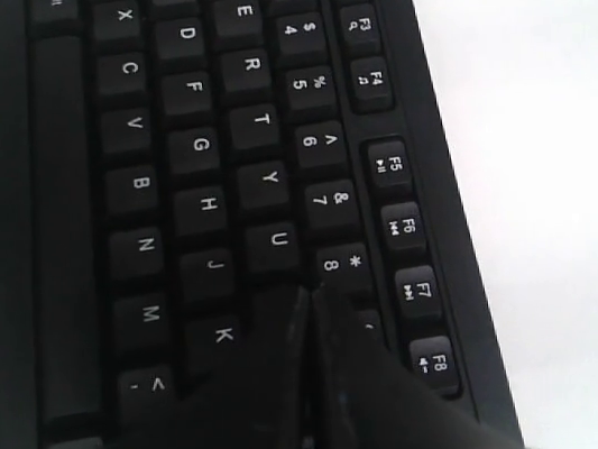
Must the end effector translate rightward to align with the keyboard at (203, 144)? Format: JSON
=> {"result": false}
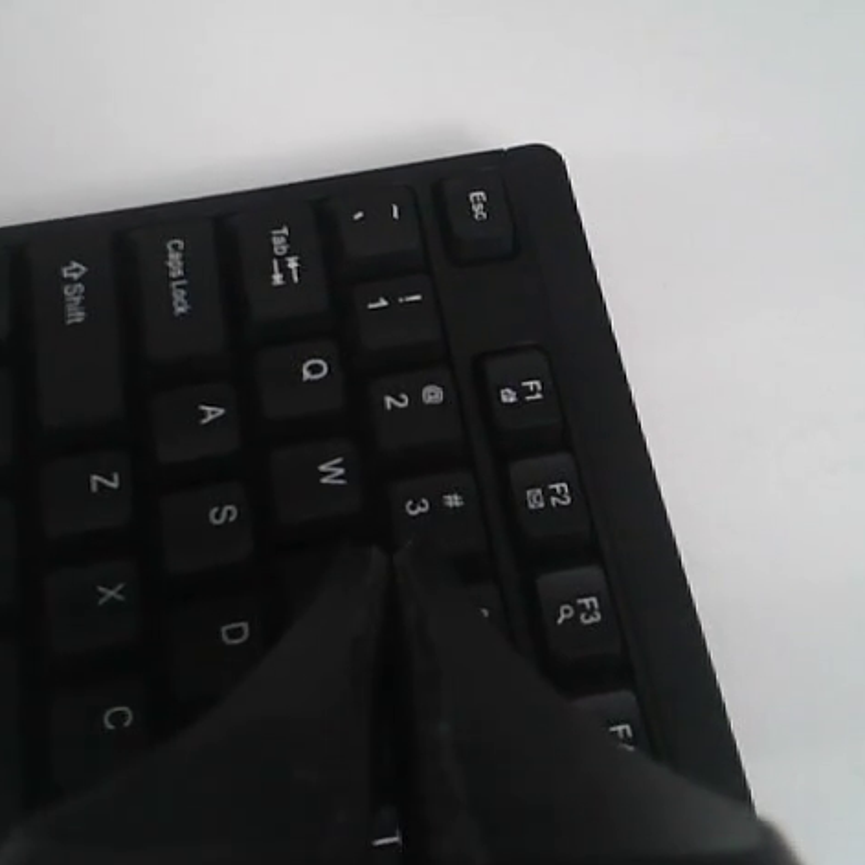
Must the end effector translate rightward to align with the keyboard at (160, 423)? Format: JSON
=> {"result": false}
